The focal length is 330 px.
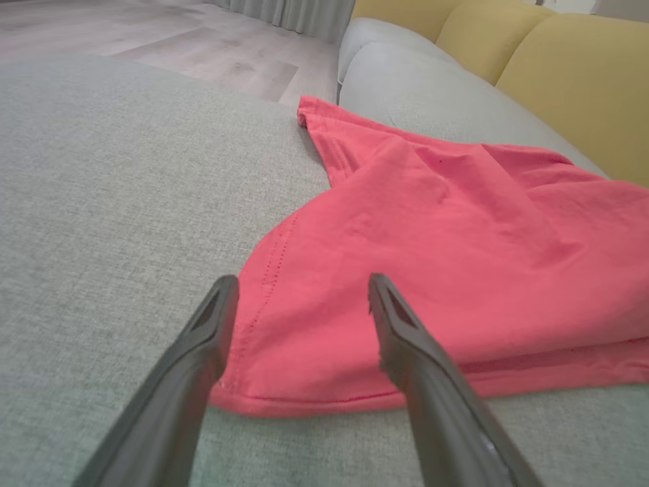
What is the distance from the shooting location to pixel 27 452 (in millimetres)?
84

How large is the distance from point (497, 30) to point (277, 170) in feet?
5.908

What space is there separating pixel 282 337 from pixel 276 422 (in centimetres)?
3.1

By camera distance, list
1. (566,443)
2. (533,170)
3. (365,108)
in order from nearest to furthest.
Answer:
(566,443)
(533,170)
(365,108)

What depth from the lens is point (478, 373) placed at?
15.3cm

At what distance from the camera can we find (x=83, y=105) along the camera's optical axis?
229mm

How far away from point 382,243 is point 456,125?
51.7cm

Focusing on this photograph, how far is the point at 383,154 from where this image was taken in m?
0.235

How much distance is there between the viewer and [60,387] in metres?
0.098

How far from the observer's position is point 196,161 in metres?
0.208

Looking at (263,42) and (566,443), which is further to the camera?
(263,42)

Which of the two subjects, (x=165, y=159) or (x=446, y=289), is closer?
(x=446, y=289)

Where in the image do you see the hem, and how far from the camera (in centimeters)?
(302, 406), 11.4 centimeters

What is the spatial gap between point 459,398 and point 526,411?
0.351 ft

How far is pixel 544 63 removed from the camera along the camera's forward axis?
46.59 inches

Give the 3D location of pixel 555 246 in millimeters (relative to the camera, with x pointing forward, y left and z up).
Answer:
(230, -155, -2)

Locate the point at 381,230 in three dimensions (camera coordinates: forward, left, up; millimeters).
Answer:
(191, -32, 7)

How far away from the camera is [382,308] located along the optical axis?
0.092 metres
